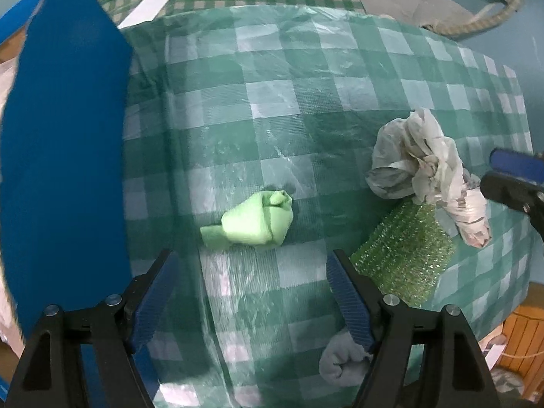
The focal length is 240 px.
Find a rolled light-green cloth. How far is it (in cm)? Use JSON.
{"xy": [257, 224], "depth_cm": 13.1}
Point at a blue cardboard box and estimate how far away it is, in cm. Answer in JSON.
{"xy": [64, 145], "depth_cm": 9.1}
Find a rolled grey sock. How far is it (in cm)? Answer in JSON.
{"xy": [343, 363], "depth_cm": 11.9}
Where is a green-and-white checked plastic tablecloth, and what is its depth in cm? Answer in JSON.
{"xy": [291, 91], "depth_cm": 16.5}
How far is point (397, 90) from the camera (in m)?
0.166
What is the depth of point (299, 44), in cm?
16.8
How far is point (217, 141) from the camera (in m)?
0.163
